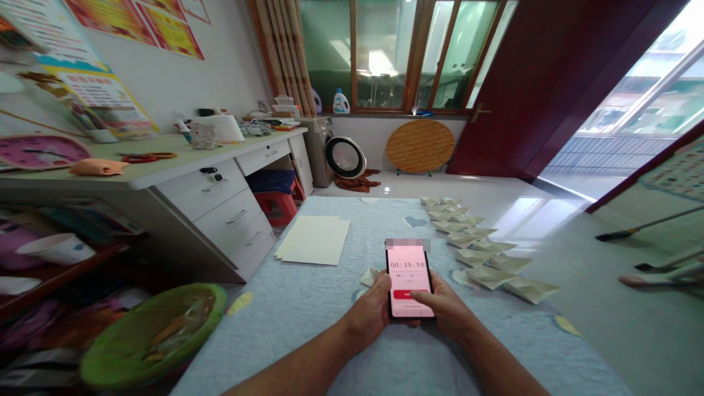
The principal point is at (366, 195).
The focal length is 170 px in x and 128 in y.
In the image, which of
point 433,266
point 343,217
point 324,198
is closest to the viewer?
point 433,266

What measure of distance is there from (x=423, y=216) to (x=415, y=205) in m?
0.08

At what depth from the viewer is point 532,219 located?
12.240 feet

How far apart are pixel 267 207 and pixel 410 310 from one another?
159.0cm

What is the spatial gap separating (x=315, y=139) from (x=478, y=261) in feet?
5.21

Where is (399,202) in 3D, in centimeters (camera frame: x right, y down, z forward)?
(13.0, 3.6, 67.7)

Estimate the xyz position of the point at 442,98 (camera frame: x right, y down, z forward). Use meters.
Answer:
(0.942, -1.604, 2.116)

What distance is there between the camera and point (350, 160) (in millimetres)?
1772

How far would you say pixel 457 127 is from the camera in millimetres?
1991

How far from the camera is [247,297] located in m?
0.33

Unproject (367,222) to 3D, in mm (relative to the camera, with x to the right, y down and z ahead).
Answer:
(2, 117, 554)

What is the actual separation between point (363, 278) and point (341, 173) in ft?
4.77

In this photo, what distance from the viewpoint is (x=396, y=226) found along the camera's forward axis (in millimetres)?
542

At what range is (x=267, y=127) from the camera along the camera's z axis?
929mm

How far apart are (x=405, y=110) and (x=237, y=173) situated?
203.7 centimetres

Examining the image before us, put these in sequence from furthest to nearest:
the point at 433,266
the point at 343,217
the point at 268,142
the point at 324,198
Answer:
the point at 268,142
the point at 324,198
the point at 343,217
the point at 433,266

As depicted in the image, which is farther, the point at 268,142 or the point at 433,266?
the point at 268,142

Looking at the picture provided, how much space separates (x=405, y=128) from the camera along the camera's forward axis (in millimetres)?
1959

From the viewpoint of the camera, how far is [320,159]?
168.3cm

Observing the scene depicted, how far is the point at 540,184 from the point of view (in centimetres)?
285.4

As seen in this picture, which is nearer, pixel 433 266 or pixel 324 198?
pixel 433 266

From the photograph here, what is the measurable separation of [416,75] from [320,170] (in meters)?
1.66
